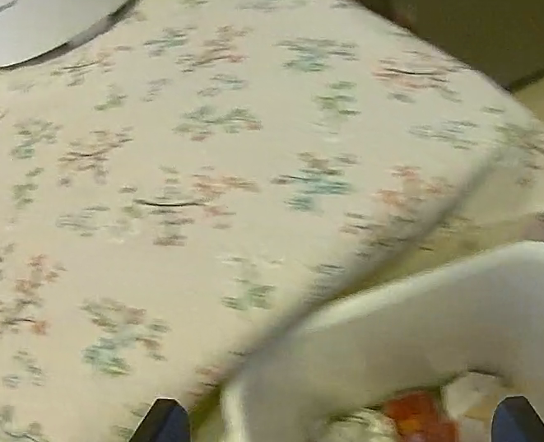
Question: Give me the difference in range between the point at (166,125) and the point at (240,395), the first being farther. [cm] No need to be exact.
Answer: 6cm.

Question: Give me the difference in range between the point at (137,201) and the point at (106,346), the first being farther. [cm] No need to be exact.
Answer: 5cm.

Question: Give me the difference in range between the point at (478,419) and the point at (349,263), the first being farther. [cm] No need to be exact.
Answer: 16cm.

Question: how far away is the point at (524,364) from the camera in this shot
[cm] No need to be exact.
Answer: 35cm.

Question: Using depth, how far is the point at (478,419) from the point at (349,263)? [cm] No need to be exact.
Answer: 26cm.

